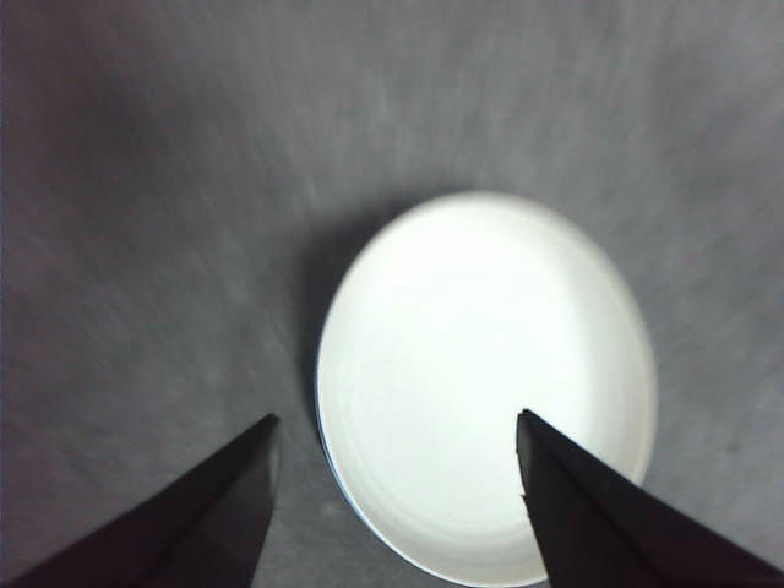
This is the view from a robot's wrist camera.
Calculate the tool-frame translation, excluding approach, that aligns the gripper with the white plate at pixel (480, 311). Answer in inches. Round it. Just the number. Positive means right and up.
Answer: (+2, -2)
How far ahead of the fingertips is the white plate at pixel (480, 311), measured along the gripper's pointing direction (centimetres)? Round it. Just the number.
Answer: 20
